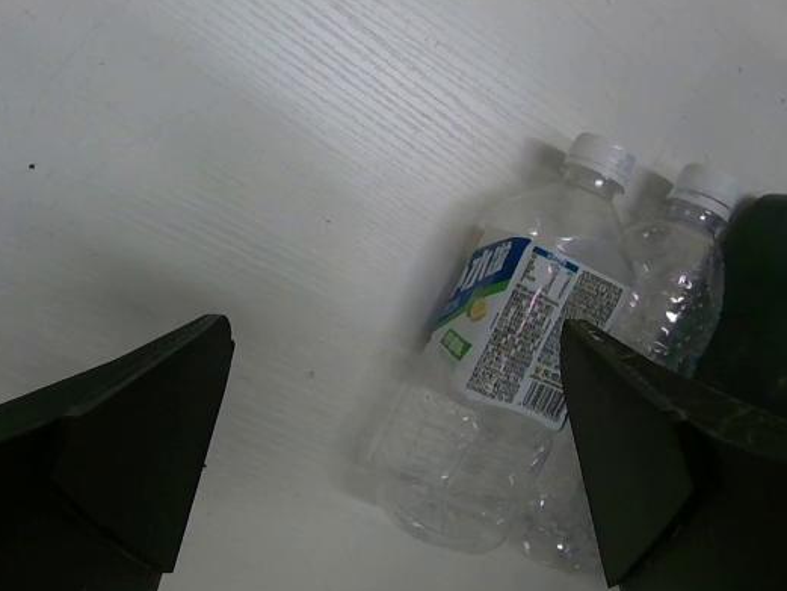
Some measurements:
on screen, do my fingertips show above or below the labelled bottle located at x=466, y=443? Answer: above
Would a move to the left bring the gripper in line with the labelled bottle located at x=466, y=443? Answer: no
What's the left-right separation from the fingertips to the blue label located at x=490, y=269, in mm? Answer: right: 39 millimeters
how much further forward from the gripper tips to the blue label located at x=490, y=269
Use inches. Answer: 3.2 inches
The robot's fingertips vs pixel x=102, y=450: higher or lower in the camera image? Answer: higher
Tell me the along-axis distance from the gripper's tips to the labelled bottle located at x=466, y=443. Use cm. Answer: 2.4 centimeters
